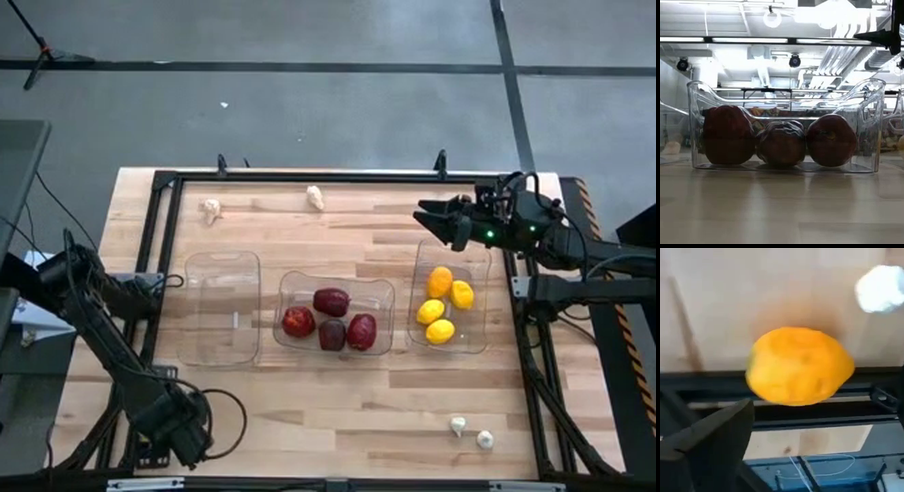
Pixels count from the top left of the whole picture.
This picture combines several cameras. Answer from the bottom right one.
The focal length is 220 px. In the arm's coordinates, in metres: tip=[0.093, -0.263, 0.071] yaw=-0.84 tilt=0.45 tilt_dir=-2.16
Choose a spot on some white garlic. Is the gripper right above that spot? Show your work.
White garlic: pixel (883, 289)
Where the gripper would land: (818, 349)
Gap right in the image ≈ 0.042 m
Gap up in the image ≈ 0.032 m
Image right, in the arm's axes = (cos(yaw), sin(yaw)) = (cos(-0.84), sin(-0.84)) = (0.667, -0.745)
Image up, in the arm's axes = (-sin(yaw), cos(yaw)) = (0.745, 0.667)
Move = gap right · image right + gap up · image up = 0.042 · (0.667, -0.745) + 0.032 · (0.745, 0.667) = (0.052, -0.010) m
Target = tip + move = (0.093, -0.263) + (0.052, -0.010) = (0.145, -0.273) m
Distance to move = √(0.052² + (-0.010)²) = 0.053 m
Lined up (within 0.02 m)? 0.053 ≥ 0.02, so no
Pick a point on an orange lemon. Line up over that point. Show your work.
Orange lemon: pixel (799, 375)
Where the gripper would land: (818, 349)
Gap right in the image ≈ -0.014 m
Gap up in the image ≈ -0.009 m
Image right, in the arm's axes = (cos(yaw), sin(yaw)) = (cos(-0.84), sin(-0.84)) = (0.667, -0.745)
Image up, in the arm's axes = (-sin(yaw), cos(yaw)) = (0.745, 0.667)
Move = gap right · image right + gap up · image up = -0.014 · (0.667, -0.745) + (-0.009) · (0.745, 0.667) = (-0.016, 0.004) m
Target = tip + move = (0.093, -0.263) + (-0.016, 0.004) = (0.077, -0.259) m
Distance to move = √((-0.016)² + 0.004²) = 0.016 m
Lined up already (within 0.02 m)? 0.016 < 0.02, so yes
